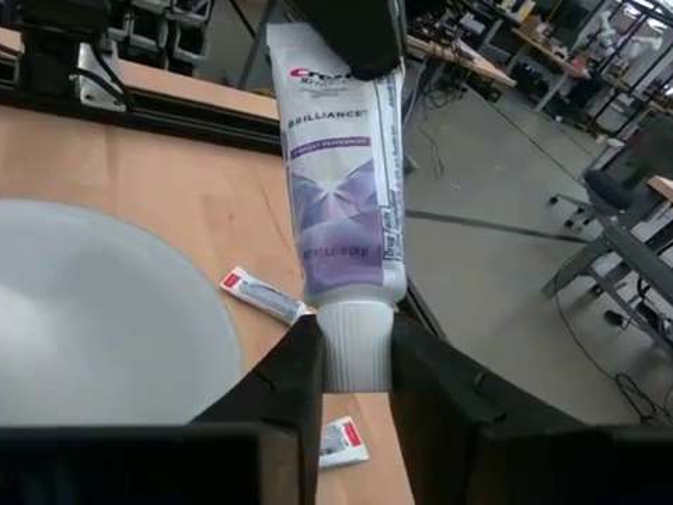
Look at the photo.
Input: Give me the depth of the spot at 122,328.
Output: roughly 0.111 meters
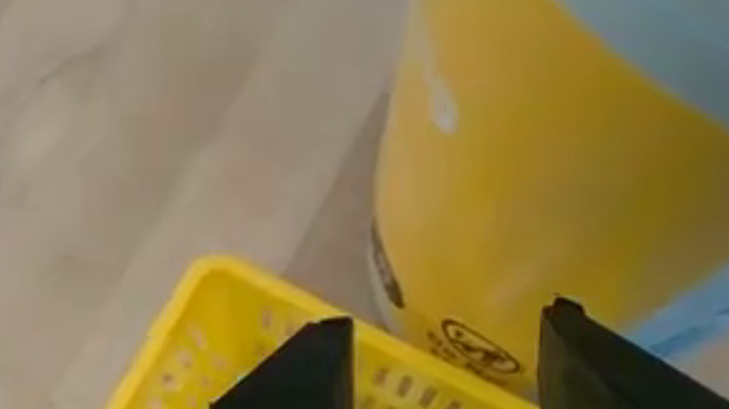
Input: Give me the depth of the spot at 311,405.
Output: roughly 0.077 meters
